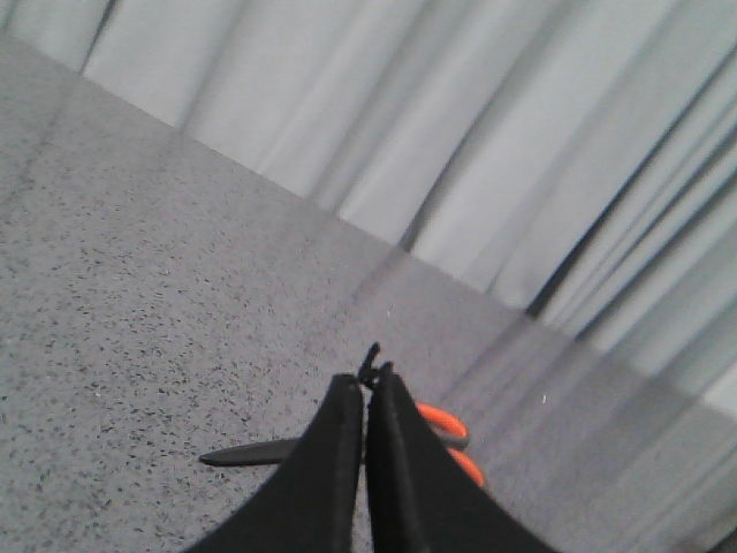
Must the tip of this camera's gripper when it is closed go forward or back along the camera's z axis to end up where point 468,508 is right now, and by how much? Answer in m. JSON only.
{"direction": "back", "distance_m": 0.047}

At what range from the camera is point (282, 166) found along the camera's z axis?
2.058 feet

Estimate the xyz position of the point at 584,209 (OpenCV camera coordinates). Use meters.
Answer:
(0.291, -0.060, 0.772)

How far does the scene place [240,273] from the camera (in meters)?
0.424

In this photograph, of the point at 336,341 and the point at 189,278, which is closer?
the point at 189,278

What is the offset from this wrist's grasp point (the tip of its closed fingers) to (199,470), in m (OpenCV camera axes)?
(-0.075, 0.063, 0.138)

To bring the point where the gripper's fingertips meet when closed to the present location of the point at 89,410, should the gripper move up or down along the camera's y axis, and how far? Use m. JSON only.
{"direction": "down", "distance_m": 0.035}

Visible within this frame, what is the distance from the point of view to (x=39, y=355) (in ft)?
0.839

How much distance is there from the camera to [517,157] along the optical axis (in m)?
0.677

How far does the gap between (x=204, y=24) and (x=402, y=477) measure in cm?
56.2

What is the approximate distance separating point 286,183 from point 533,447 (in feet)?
1.221

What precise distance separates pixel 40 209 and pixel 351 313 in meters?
0.239

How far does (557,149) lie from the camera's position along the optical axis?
2.197 feet

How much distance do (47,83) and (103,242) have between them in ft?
0.758

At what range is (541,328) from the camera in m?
0.789

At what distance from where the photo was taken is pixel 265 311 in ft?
1.314

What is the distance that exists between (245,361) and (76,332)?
9.5 cm

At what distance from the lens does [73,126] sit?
465mm

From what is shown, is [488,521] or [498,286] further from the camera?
[498,286]

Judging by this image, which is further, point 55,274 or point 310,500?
point 55,274

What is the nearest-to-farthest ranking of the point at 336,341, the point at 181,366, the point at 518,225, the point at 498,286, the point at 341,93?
the point at 181,366
the point at 336,341
the point at 341,93
the point at 518,225
the point at 498,286

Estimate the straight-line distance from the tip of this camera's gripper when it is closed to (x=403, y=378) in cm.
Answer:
32.9

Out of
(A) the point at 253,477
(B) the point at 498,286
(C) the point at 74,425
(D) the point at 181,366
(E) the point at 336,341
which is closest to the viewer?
(C) the point at 74,425

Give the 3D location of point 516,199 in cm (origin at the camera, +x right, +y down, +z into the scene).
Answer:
(18.0, -6.5, 69.4)

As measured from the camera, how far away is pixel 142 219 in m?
0.407

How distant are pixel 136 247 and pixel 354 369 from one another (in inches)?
6.66

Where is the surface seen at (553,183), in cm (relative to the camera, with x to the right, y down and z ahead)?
(22.4, -8.5, 69.2)
